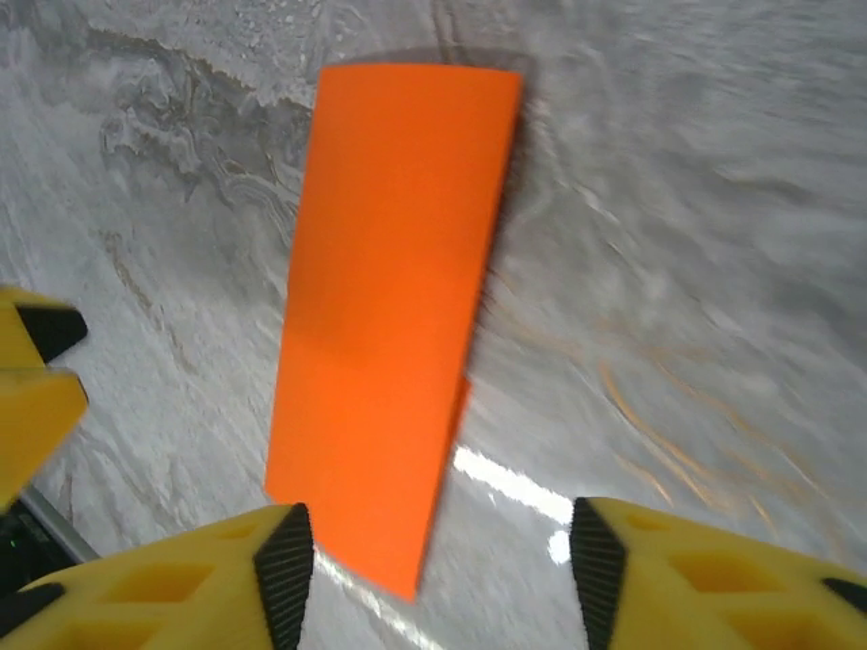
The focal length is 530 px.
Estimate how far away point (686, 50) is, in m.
0.139
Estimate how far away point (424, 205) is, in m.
0.183
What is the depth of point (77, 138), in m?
0.331
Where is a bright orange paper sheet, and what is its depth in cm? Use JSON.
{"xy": [411, 141], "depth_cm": 18.4}
